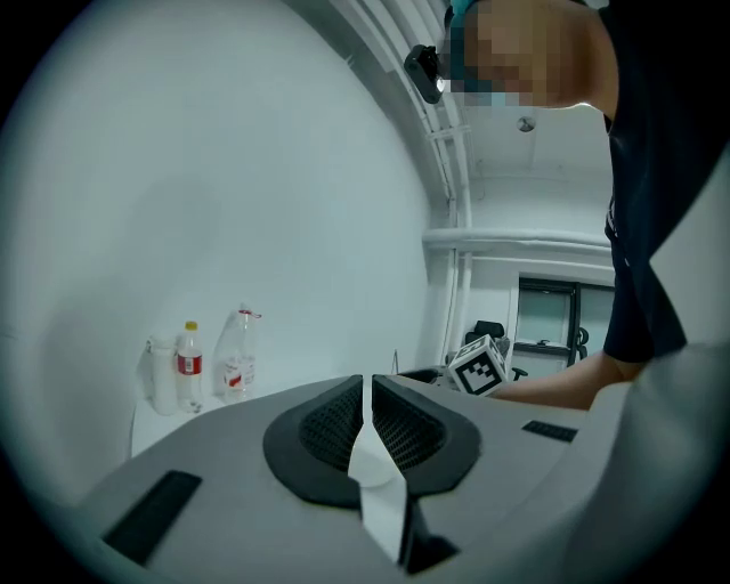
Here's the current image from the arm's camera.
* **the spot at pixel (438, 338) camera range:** 79.1in
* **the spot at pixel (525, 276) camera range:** 69.5in
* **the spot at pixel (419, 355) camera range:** 86.1in
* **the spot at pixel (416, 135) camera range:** 67.1in
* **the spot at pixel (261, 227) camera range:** 20.3in
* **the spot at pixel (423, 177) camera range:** 75.0in
